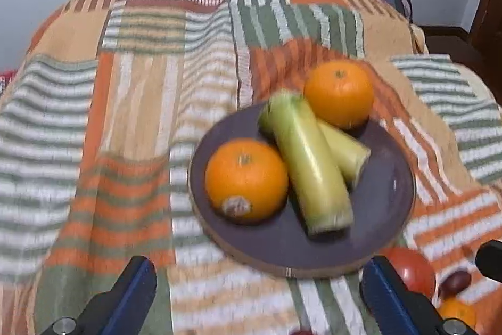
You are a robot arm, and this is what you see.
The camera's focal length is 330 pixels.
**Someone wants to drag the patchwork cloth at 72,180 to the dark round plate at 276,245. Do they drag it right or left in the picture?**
right

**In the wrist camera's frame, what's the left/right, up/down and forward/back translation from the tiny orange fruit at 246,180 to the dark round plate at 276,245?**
right: 21 millimetres, down: 48 millimetres and forward: 9 millimetres

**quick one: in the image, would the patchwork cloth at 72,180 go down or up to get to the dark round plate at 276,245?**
down

